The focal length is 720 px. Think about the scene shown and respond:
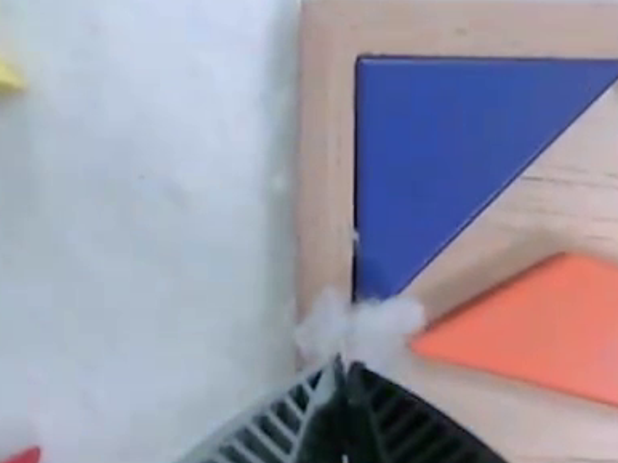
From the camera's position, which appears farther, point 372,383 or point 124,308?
point 124,308

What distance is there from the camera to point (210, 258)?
14.1 cm

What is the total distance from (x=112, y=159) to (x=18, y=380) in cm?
4.7

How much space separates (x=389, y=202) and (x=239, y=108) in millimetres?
34

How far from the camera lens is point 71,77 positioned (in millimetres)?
142

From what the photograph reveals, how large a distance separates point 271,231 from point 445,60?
0.148ft

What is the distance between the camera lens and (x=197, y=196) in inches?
5.54

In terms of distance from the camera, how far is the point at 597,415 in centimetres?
13.4

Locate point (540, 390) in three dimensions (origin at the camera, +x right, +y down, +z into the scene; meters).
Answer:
(0.045, 0.031, 0.135)

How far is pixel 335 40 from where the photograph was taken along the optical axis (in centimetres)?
12.9

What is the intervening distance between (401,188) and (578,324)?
42 mm

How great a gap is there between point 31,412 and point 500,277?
94 mm

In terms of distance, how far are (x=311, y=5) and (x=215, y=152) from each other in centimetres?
3.2

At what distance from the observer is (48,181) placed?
144 millimetres

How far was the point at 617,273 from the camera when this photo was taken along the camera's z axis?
129mm

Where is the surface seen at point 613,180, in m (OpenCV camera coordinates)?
(0.057, -0.010, 0.130)

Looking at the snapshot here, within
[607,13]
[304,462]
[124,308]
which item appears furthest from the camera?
[124,308]

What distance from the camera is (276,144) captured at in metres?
0.14

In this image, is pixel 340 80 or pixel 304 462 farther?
pixel 340 80

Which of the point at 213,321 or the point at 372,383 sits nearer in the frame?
the point at 372,383

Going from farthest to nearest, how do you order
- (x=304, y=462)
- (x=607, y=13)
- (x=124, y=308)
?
(x=124, y=308)
(x=607, y=13)
(x=304, y=462)

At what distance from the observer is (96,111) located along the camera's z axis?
0.14 meters

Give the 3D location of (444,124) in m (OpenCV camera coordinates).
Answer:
(0.024, -0.019, 0.127)
